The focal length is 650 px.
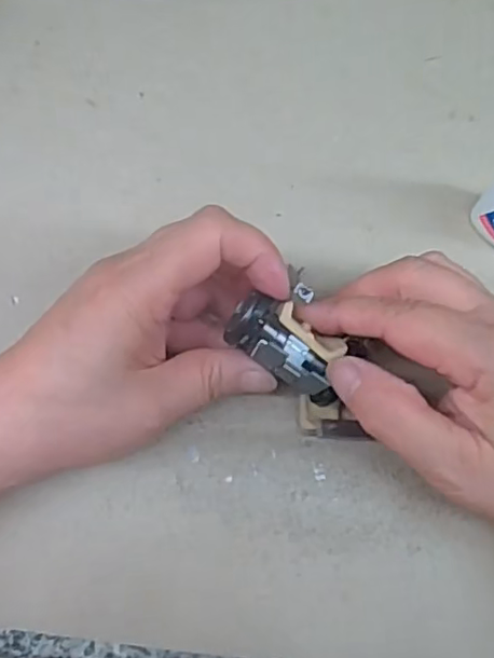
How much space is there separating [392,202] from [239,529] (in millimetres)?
162

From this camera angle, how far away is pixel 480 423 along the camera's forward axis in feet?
0.708

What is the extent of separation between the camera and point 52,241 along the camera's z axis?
284 mm

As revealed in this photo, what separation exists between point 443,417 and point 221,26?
0.209 meters

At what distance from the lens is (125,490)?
269mm

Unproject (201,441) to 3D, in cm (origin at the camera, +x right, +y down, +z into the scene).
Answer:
(-2.0, 4.8, 27.5)

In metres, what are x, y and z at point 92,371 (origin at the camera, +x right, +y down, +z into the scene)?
(-0.051, 0.014, 0.210)

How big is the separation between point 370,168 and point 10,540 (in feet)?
0.744

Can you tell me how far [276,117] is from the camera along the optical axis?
305 mm

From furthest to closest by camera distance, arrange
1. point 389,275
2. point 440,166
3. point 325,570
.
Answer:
1. point 440,166
2. point 325,570
3. point 389,275

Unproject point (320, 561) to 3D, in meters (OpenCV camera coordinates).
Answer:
(0.031, 0.098, 0.273)

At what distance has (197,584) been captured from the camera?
0.878 ft

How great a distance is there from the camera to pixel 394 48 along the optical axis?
317mm

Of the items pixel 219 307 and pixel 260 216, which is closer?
pixel 219 307

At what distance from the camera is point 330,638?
0.268 m

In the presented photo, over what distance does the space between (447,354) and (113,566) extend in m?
0.158

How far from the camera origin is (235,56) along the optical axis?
0.307 m

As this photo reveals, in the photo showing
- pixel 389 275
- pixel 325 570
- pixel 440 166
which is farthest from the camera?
pixel 440 166

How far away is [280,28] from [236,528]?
23.2 cm

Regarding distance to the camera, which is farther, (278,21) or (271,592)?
(278,21)

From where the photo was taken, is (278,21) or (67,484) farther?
(278,21)

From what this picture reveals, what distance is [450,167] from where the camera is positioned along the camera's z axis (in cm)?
30.7

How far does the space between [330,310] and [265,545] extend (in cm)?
10.5
